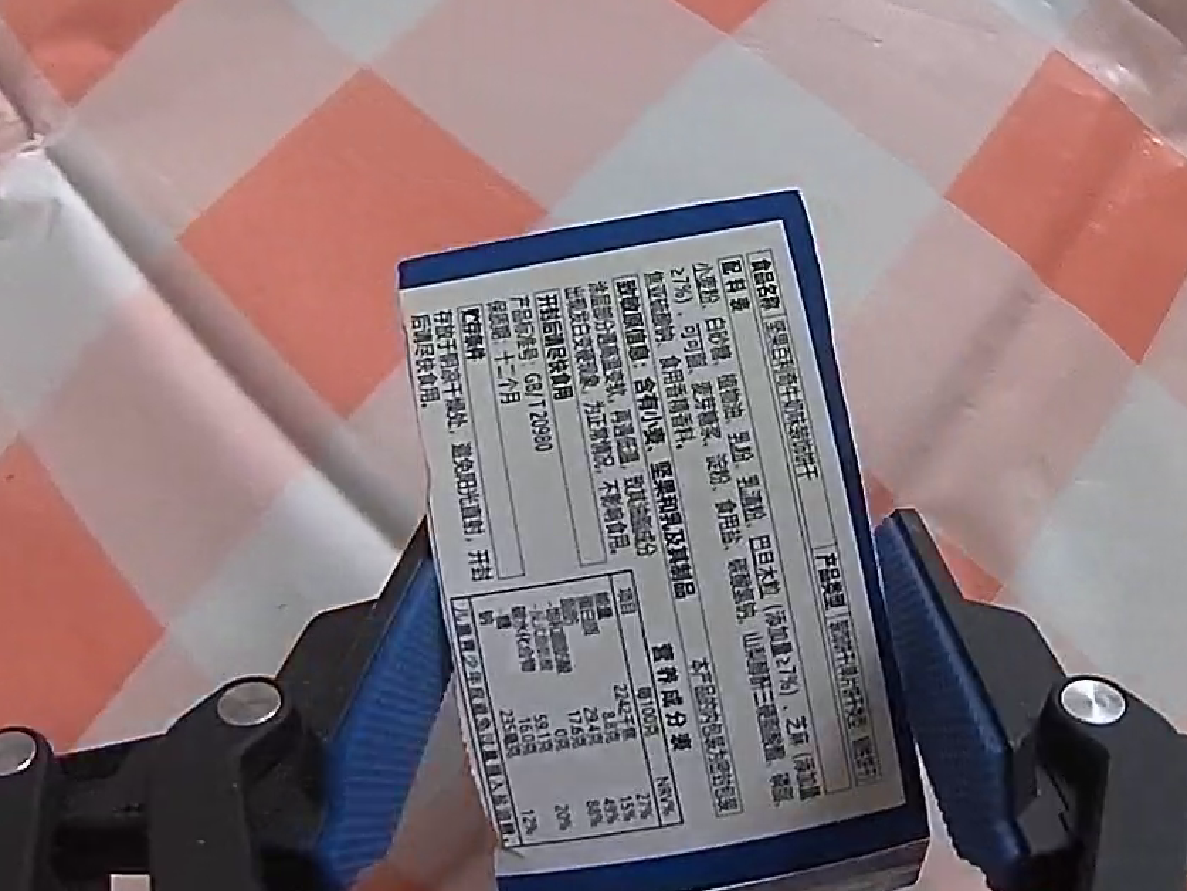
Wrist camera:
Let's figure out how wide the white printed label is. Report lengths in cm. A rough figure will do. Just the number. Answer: 5
